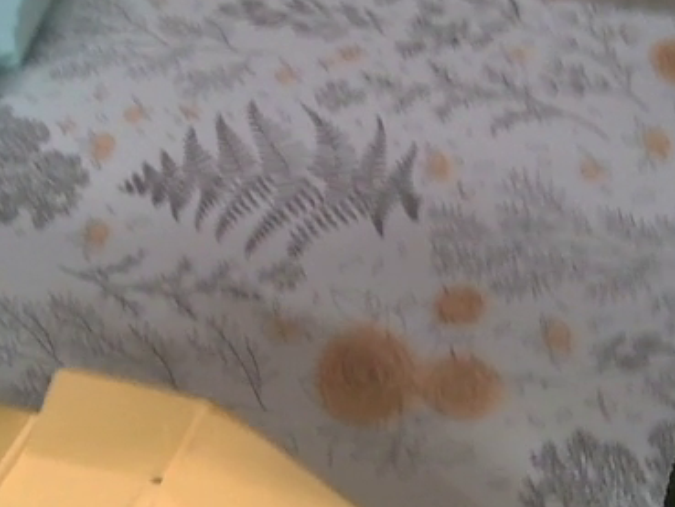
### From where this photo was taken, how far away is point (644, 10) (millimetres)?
439 millimetres.

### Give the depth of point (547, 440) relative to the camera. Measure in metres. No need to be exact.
0.30 metres.

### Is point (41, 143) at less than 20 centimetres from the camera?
No.

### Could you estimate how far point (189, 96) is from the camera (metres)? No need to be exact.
0.41 metres.

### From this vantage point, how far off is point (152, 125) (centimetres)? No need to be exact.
40 centimetres.

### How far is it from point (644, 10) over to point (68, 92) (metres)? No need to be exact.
0.35 metres.

